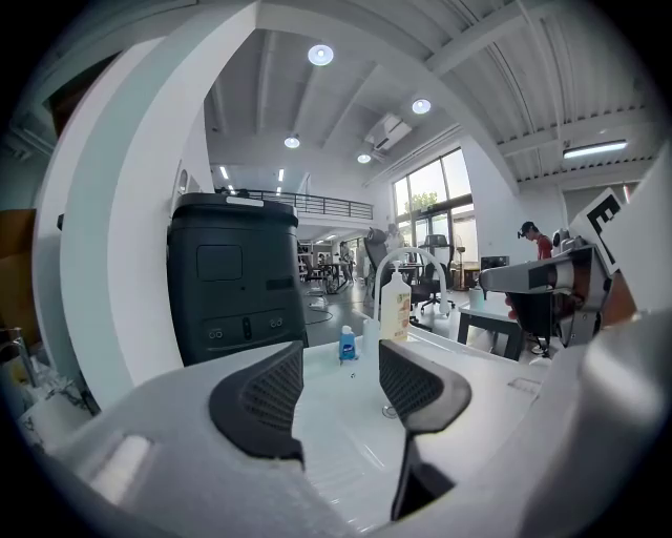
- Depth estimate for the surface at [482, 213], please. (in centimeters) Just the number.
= 307.6
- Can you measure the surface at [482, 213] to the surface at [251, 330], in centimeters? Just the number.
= 498.3
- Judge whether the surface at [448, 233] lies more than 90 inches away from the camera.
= yes
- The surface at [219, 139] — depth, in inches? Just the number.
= 144.1
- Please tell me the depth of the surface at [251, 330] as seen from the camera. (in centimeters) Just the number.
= 53.5
